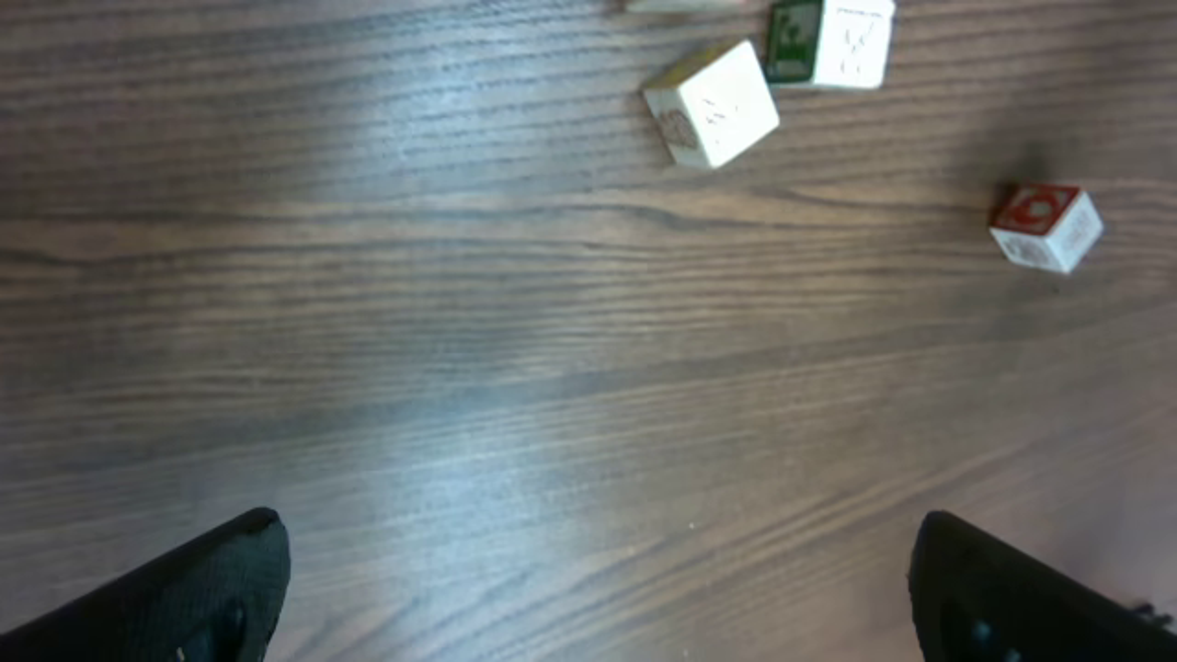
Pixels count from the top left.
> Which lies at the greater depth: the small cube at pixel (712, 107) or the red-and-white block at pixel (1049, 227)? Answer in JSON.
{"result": "red-and-white block"}
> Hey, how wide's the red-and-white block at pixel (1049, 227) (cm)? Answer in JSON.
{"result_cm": 4.1}
